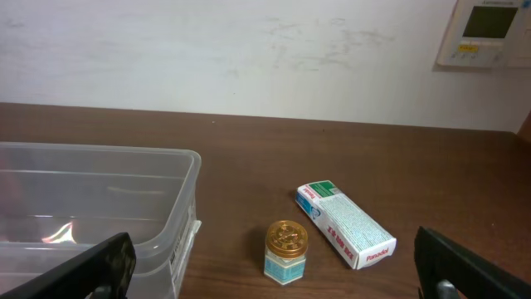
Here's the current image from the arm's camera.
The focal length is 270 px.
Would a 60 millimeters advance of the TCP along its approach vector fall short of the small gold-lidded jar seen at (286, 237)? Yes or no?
Yes
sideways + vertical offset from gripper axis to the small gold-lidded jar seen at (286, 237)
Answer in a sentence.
It's 21 millimeters right and 108 millimeters down.
